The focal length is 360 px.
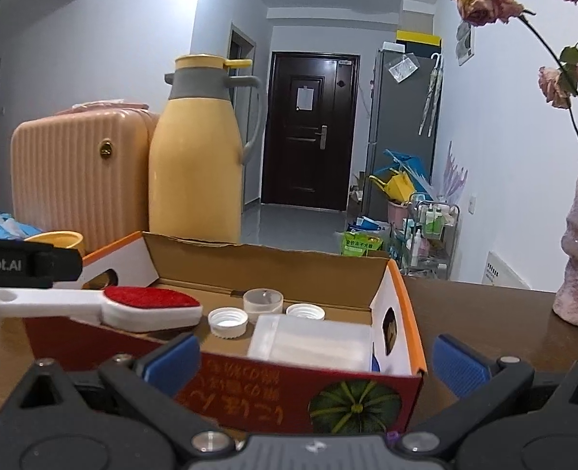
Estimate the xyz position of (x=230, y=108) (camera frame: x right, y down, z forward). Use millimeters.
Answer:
(-84, -177, 478)

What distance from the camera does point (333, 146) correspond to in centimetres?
453.1

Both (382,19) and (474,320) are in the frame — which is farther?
(382,19)

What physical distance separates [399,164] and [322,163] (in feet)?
7.172

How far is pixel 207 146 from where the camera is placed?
45.8 centimetres

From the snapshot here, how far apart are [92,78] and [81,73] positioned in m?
0.180

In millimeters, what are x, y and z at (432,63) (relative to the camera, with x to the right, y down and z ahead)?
(1165, -1449, 2571)

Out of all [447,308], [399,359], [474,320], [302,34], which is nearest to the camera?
[399,359]

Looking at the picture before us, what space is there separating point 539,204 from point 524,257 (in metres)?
0.194

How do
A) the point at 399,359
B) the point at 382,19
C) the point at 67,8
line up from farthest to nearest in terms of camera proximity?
the point at 382,19 → the point at 67,8 → the point at 399,359

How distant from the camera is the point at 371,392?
0.648 feet

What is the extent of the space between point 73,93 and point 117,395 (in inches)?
143.66

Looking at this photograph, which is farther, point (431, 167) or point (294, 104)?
point (294, 104)

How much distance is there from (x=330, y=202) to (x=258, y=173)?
1.029 m

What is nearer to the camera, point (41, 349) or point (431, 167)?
point (41, 349)

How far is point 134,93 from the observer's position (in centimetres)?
263.9

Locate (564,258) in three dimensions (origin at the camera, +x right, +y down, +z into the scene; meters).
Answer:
(0.752, 0.055, 0.768)

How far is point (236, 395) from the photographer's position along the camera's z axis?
21.5cm

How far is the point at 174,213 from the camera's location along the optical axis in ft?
1.547

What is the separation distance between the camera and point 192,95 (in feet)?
1.478

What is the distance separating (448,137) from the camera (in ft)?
7.508

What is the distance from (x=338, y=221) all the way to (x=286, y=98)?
5.878ft

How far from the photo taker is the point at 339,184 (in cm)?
462.5
